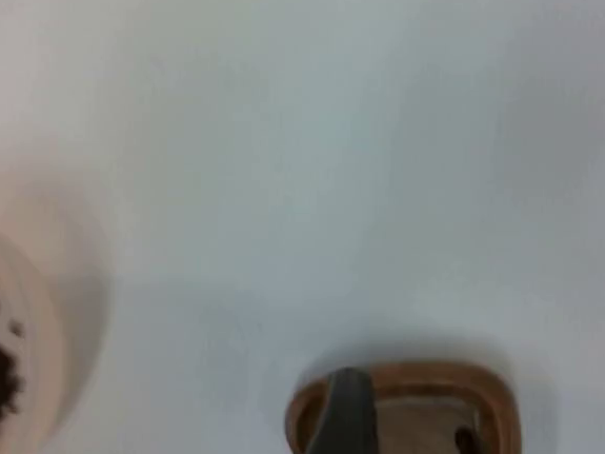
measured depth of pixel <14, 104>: 329 millimeters.
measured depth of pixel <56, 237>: 318 millimeters.
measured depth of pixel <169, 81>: 310 millimeters.
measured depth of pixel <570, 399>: 258 millimeters.
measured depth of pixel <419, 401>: 256 millimeters.
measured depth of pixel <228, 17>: 304 millimeters.
